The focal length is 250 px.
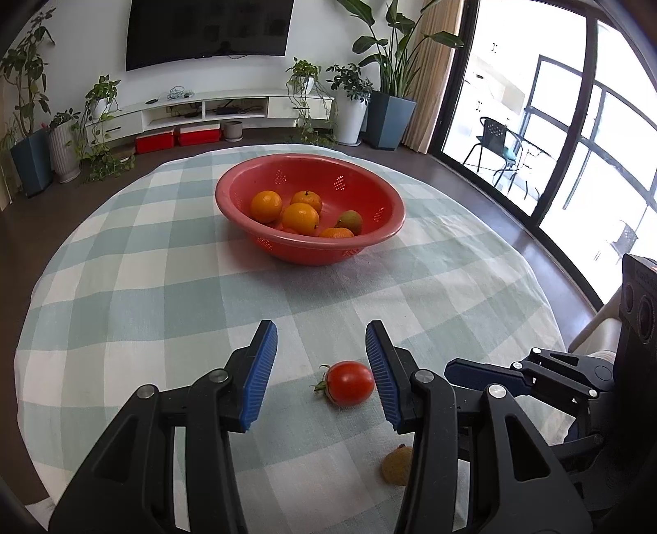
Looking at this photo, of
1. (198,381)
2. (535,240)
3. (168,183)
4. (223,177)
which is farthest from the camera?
(535,240)

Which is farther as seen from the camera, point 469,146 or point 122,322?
point 469,146

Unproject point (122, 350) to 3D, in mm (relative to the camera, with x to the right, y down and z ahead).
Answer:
(-152, 67, 142)

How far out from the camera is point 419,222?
0.344 metres

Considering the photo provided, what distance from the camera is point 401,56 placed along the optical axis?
5.062 ft

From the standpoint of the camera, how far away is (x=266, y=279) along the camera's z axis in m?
0.224

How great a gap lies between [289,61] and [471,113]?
202.0cm

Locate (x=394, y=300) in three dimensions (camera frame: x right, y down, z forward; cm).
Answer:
(6.9, 3.5, 22.8)

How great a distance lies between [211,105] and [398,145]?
6.214 ft

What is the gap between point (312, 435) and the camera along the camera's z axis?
0.441 ft

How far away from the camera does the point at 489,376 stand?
0.381ft

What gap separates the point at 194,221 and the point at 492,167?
2.860m

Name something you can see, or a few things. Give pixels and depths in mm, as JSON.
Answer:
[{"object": "tomato", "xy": [348, 383], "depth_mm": 141}, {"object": "bowl", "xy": [371, 242], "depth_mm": 197}]

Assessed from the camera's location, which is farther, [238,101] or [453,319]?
[238,101]

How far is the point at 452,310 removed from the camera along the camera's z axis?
0.229 m

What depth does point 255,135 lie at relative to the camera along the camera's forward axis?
192.9 centimetres

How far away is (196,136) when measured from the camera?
1.663 metres

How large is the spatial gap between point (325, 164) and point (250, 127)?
2.104 metres
